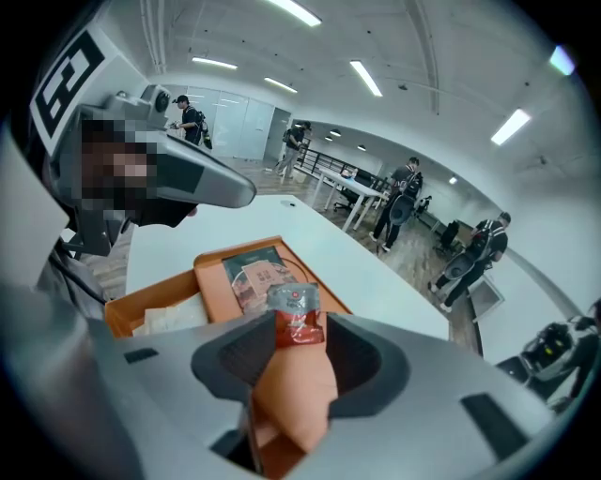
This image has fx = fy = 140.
The real-world distance between the spot at (316,325) and the spot at (290,284) is approximately 0.05 meters.
The camera's distance to the spot at (231,121) comes out to 3.53 meters.
distance from the spot at (250,120) to the spot at (270,190) is roughly 3.54 meters
Along the optical axis, the spot at (250,120) lies beyond the spot at (300,356) by 3.74 meters.
From the spot at (242,131) to the spot at (231,121) it is 0.53 meters.
